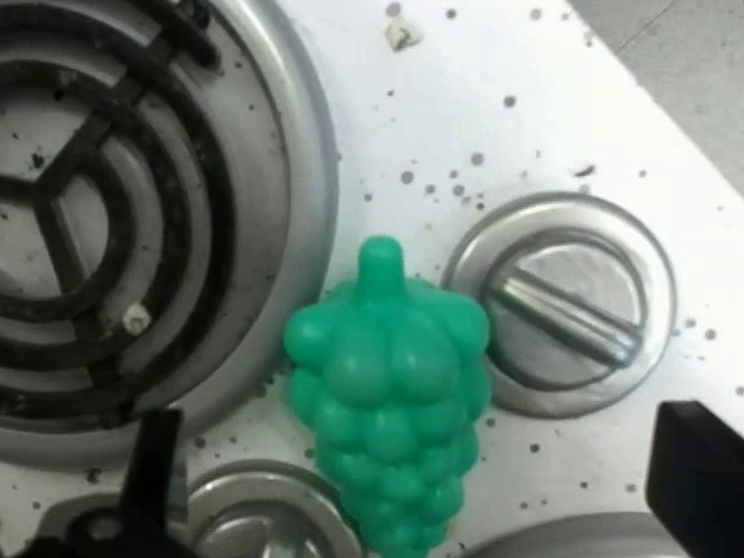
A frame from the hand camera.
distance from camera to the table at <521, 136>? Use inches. About 7.8 inches.
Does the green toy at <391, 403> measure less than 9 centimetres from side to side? Yes
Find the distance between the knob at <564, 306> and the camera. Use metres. About 0.196 metres.
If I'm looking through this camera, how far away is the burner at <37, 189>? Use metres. About 0.203 metres from the camera.
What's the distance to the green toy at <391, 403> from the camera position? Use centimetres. I'd estimate 18.1 centimetres.
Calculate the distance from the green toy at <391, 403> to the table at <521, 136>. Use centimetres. It's about 7.0 centimetres.
